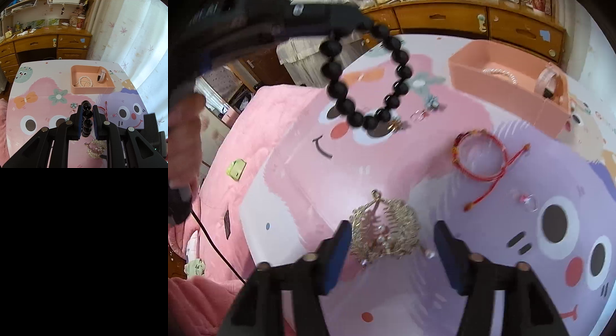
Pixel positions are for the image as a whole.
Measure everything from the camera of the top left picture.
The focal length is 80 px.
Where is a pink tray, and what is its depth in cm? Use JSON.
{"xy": [73, 89], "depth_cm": 28.5}
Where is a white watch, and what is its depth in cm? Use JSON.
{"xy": [101, 76], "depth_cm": 33.8}
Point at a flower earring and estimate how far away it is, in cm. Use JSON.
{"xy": [73, 105], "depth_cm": 27.2}
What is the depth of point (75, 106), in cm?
27.2
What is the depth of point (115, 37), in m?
0.435
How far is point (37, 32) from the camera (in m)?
0.525
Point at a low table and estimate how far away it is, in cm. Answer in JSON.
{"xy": [38, 72], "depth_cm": 33.2}
